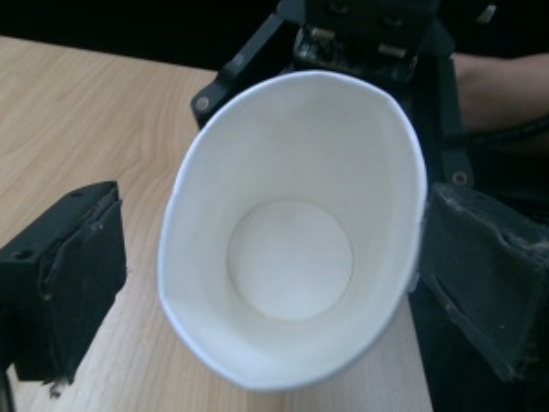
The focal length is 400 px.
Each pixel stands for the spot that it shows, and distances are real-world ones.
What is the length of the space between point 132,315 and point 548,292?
227 mm

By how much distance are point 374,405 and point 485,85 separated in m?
0.237

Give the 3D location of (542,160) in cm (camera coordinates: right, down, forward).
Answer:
(26.3, -4.5, 40.6)

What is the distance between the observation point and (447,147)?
0.153m

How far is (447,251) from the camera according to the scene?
8.6 cm

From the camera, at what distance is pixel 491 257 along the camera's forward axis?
0.076 metres

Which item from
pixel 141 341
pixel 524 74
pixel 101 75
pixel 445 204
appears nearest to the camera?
pixel 445 204

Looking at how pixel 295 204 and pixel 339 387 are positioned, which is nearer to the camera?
pixel 295 204

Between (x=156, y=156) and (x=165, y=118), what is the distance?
0.065 metres

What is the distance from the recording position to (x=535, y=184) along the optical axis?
0.382 meters

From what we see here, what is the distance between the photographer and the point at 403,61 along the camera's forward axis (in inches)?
6.47

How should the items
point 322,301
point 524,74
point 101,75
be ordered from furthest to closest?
point 101,75, point 524,74, point 322,301

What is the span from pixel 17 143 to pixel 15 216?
9.1 centimetres

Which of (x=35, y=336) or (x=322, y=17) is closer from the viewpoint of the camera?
(x=35, y=336)

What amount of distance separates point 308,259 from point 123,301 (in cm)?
17.2

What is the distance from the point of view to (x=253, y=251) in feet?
0.398

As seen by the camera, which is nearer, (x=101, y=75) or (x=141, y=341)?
(x=141, y=341)

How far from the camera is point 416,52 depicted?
0.163m

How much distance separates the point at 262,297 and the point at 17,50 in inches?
19.35

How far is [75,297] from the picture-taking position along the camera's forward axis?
0.074m

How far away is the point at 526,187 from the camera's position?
375 millimetres

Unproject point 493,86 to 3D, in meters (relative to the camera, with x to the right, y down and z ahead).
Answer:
(0.160, -0.087, 0.302)

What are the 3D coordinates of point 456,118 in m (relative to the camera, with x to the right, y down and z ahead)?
(0.070, -0.034, 0.157)
